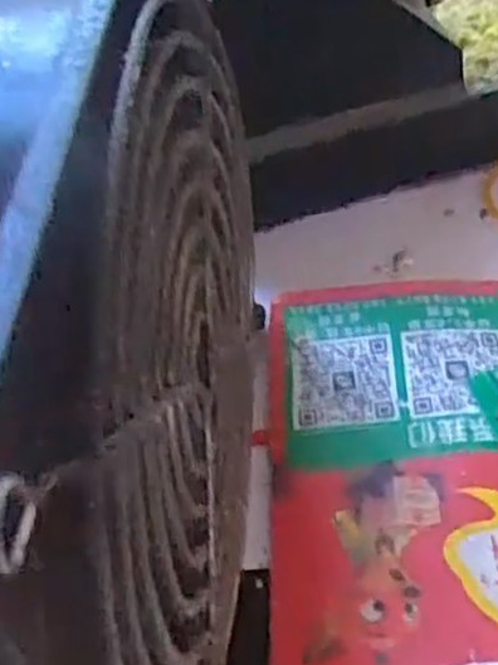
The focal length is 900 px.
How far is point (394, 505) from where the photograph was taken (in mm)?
190

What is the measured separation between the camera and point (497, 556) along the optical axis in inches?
7.03

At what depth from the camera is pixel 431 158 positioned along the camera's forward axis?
0.819 feet

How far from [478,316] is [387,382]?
3.0 cm

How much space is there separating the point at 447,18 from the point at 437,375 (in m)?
0.128

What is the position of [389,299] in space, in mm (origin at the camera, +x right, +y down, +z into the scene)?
(35, -8, 221)

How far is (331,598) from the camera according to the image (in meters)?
0.180

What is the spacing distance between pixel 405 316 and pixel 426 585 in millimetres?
67

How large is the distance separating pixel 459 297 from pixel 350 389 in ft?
0.125

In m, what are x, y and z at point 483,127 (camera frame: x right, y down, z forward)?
(0.066, -0.058, 0.247)

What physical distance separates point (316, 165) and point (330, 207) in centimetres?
1.6

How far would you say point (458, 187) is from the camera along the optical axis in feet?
0.833

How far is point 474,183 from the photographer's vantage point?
0.834 ft

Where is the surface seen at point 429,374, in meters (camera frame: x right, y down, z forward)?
(0.042, 0.010, 0.207)

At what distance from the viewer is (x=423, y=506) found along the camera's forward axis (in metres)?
0.188

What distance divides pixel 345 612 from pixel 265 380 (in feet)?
0.188

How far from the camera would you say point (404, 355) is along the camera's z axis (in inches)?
8.30

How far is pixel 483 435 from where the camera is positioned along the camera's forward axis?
0.194 meters
